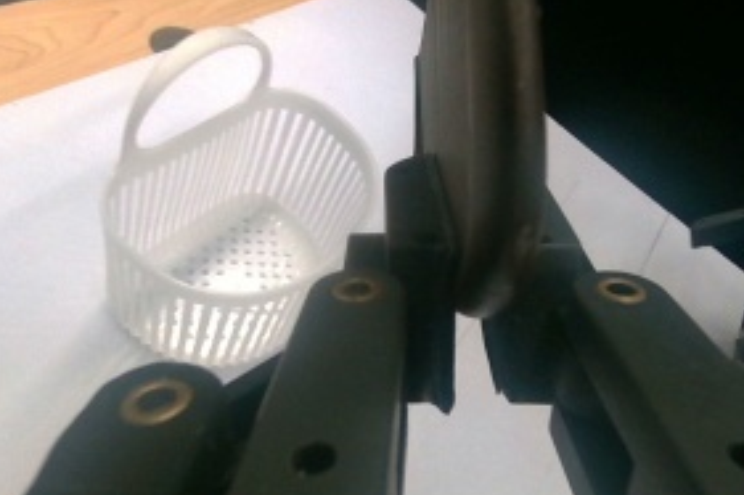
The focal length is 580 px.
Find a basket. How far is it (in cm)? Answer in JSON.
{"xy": [236, 202], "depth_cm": 35.8}
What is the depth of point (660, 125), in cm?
69.0
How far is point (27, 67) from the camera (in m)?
0.38
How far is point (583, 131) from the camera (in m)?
0.73
